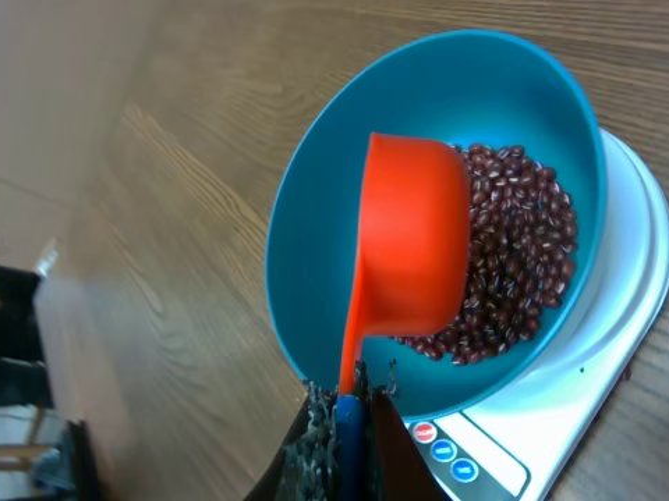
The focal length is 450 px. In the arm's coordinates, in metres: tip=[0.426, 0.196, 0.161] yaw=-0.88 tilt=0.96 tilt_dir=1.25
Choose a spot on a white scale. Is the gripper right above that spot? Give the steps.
White scale: at (496, 447)
Where the gripper would land: (559, 412)
Error right in the image: about -0.033 m
Error up in the image: about -0.016 m
Image right, in the arm's axes = (cos(yaw), sin(yaw)) = (cos(-0.88), sin(-0.88)) = (0.637, -0.771)
Image up, in the arm's axes = (-sin(yaw), cos(yaw)) = (0.771, 0.637)
Move = error right * image right + error up * image up = -0.033 * (0.637, -0.771) + (-0.016) * (0.771, 0.637) = (-0.033, 0.015) m
New position = tip + move = (0.426, 0.196) + (-0.033, 0.015) = (0.393, 0.211) m
Length of the move = sqrt((-0.033)^2 + 0.015^2) = 0.036 m
Lined up (within 0.02 m)? 0.036 >= 0.02, so no
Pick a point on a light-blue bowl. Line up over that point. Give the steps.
Light-blue bowl: at (466, 88)
Where the gripper would land: (559, 412)
Error right in the image: about -0.010 m
Error up in the image: about 0.150 m
Image right, in the arm's axes = (cos(yaw), sin(yaw)) = (cos(-0.88), sin(-0.88)) = (0.637, -0.771)
Image up, in the arm's axes = (-sin(yaw), cos(yaw)) = (0.771, 0.637)
Move = error right * image right + error up * image up = -0.010 * (0.637, -0.771) + 0.150 * (0.771, 0.637) = (0.109, 0.103) m
New position = tip + move = (0.426, 0.196) + (0.109, 0.103) = (0.535, 0.299) m
Length of the move = sqrt(0.109^2 + 0.103^2) = 0.150 m
Lined up to begin with (within 0.02 m)? 0.150 >= 0.02, so no
